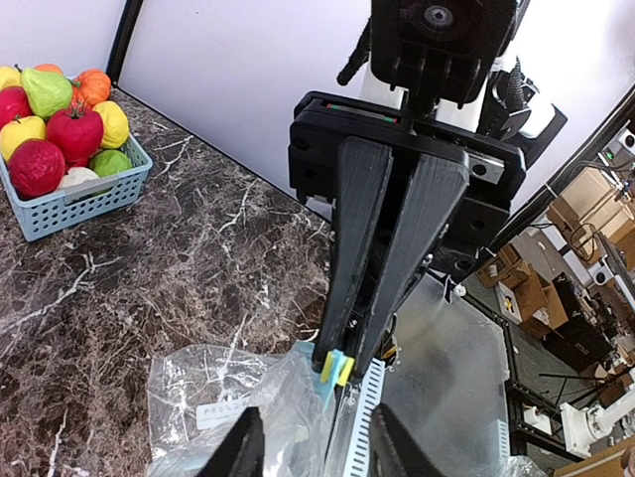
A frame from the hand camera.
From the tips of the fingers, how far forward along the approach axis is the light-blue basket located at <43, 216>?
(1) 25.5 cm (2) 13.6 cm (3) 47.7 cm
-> (1)
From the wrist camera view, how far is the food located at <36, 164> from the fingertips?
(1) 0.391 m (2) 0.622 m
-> (1)
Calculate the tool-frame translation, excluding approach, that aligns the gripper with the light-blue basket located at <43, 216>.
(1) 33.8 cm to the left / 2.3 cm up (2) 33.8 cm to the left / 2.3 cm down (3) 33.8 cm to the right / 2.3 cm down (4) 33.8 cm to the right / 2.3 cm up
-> (2)
